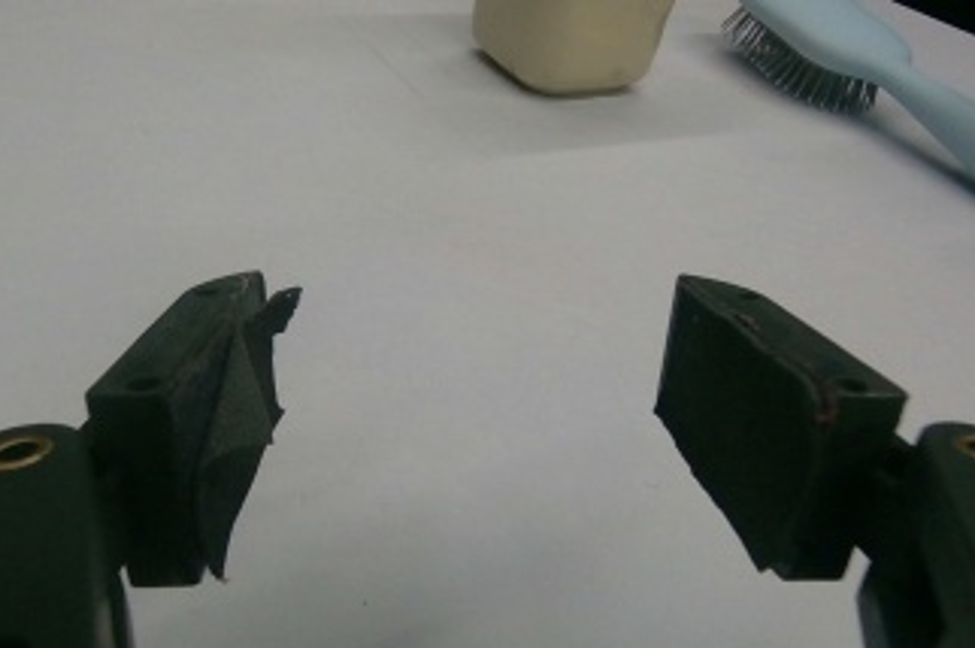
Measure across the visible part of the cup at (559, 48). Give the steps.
Physical size ≈ 8.9 cm
Edges: (479, 48), (655, 48)
Size in the image = 655 - 479 = 176 px
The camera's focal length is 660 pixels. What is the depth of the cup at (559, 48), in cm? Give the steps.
Depth = focal length × physical size / size in the image = 660 × 8.9 / 176 = 33.4 cm
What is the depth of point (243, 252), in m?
0.211
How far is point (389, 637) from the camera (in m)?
0.129
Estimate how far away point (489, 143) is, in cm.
29.0
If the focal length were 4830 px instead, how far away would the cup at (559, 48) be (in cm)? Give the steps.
Depth = focal length × physical size / size in the image = 4830 × 8.9 / 176 = 244.2 cm
